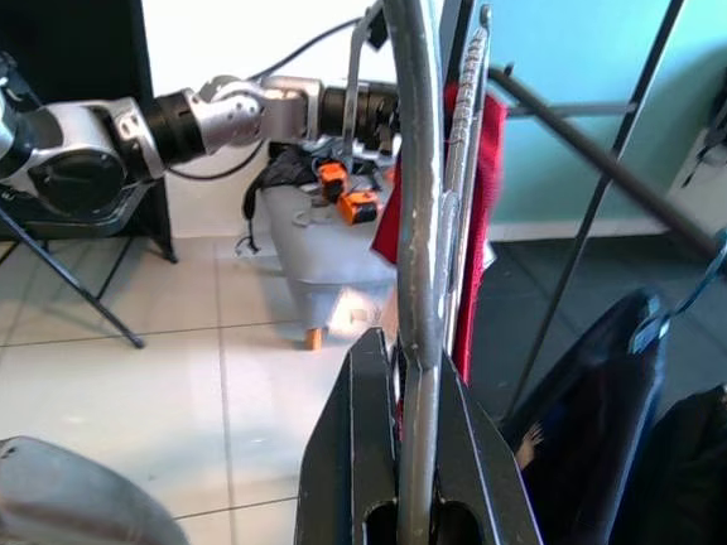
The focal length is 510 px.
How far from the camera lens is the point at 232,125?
427mm

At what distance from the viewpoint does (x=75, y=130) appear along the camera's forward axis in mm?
373

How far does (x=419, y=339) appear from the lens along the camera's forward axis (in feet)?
0.227

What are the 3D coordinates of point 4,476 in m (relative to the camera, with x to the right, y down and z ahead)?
(-0.335, 0.190, 0.472)

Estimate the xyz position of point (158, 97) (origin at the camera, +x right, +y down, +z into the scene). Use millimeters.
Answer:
(-165, -141, 412)

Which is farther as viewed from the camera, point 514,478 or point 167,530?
point 167,530

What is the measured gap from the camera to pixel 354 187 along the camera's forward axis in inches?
49.39

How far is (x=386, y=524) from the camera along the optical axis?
65 mm

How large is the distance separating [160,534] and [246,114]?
20.22 inches

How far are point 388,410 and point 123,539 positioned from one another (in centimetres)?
61.9

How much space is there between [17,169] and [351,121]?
0.850 ft

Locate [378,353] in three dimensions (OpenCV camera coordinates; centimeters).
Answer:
(0.3, 1.4, 9.0)

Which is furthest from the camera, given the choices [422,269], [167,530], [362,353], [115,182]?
[167,530]

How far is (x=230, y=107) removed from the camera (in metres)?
0.421

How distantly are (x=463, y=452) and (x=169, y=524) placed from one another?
71.0cm

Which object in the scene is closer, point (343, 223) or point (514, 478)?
point (514, 478)

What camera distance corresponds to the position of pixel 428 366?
7.1cm

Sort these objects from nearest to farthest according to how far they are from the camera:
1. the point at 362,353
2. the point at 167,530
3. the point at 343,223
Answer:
1. the point at 362,353
2. the point at 167,530
3. the point at 343,223

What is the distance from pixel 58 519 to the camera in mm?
502

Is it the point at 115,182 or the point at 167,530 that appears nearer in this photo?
the point at 115,182

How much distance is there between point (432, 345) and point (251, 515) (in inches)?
42.53

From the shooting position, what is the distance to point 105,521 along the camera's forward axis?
0.545m
